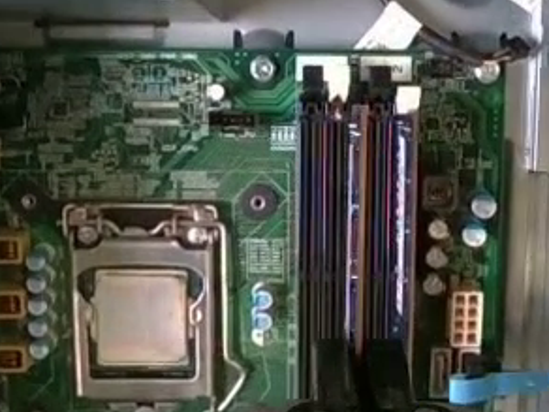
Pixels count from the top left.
right or left: where does the square silver processor socket have to go to get to the motherboard @ (21, 256)?
Answer: left
Does the square silver processor socket have a width above 2 centimeters?
Answer: Yes.
